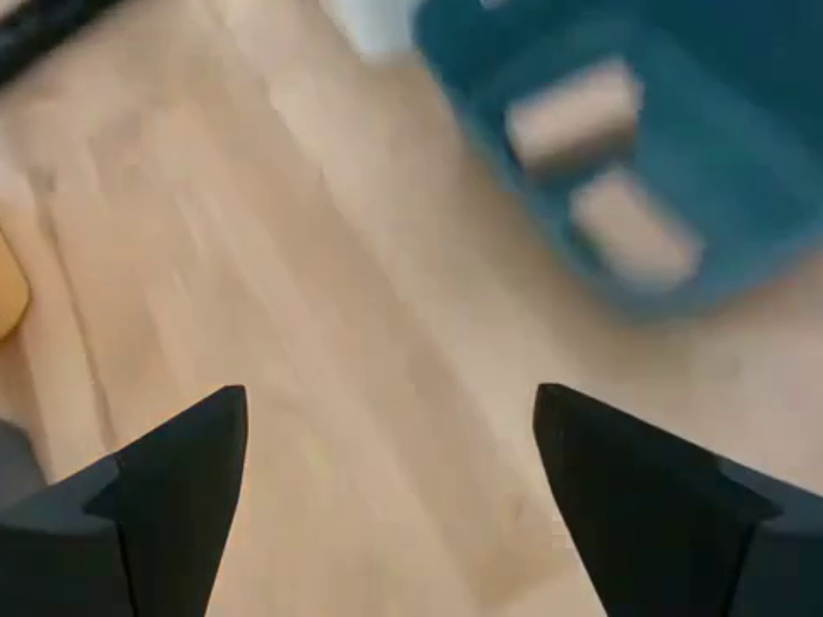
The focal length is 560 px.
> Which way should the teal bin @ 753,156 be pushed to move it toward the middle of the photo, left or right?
left
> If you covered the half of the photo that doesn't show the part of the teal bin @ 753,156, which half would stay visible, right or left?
right
